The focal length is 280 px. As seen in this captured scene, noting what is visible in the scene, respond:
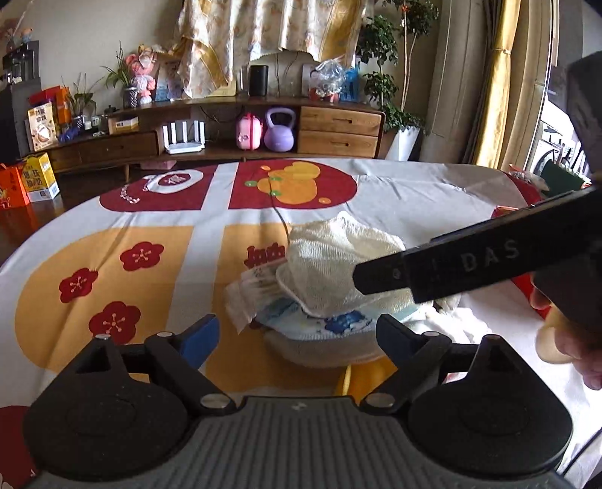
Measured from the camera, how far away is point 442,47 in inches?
51.06

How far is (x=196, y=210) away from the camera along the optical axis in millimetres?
374

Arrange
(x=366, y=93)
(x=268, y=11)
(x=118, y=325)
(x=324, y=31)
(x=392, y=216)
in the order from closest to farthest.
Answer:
(x=118, y=325), (x=392, y=216), (x=268, y=11), (x=324, y=31), (x=366, y=93)

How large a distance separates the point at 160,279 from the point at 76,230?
7.77 inches

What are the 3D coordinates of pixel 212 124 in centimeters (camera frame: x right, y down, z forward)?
(-57.0, -83.8, 168.6)

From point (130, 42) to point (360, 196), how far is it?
193.0 centimetres

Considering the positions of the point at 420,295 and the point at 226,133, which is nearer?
the point at 420,295

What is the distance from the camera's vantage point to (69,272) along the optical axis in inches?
9.77

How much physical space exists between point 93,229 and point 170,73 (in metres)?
1.648

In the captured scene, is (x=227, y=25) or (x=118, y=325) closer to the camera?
(x=118, y=325)

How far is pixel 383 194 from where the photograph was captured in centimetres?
46.2

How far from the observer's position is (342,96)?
1.685 m

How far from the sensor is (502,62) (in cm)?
105.8

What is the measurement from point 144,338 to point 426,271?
21.4cm

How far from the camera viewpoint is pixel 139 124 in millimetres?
1414

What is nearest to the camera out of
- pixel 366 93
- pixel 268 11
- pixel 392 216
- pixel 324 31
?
pixel 392 216

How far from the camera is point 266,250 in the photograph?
0.313 m

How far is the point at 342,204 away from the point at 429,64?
1.778 meters

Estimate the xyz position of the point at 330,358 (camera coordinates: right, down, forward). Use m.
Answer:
(0.021, 0.068, 0.169)

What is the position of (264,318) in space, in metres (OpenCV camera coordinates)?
(-0.024, 0.049, 0.200)

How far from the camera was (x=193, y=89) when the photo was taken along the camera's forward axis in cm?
146.3

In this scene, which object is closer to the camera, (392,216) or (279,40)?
(392,216)

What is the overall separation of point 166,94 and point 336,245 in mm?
1850
